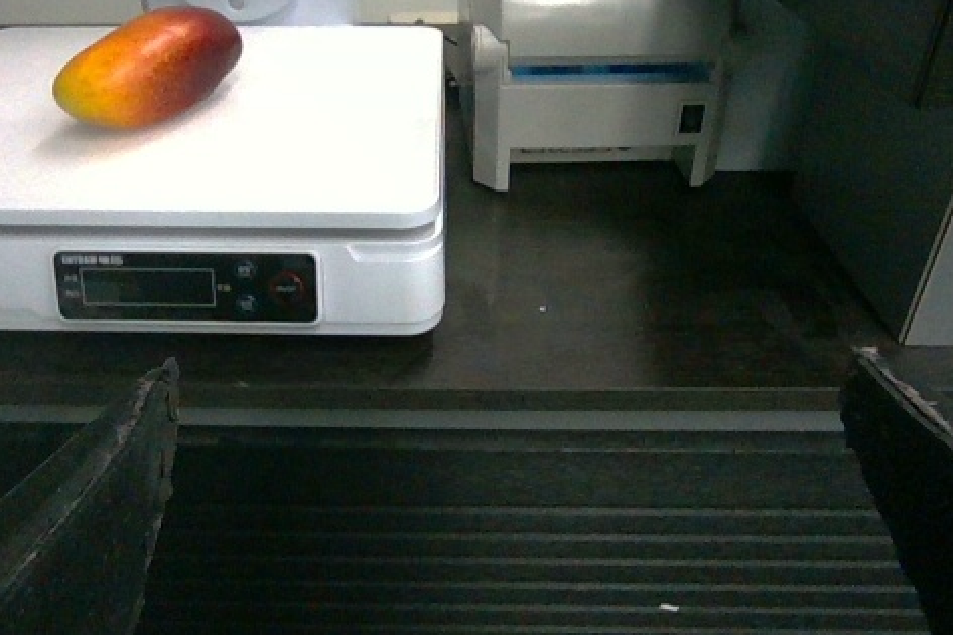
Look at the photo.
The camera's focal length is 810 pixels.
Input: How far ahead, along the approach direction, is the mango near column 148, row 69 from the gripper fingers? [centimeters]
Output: 34.5
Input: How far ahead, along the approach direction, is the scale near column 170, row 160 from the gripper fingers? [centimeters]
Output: 31.1
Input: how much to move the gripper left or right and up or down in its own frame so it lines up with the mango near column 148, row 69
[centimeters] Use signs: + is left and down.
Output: (16.6, 8.7)
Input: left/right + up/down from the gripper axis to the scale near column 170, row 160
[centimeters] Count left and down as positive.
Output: (15.0, 12.6)
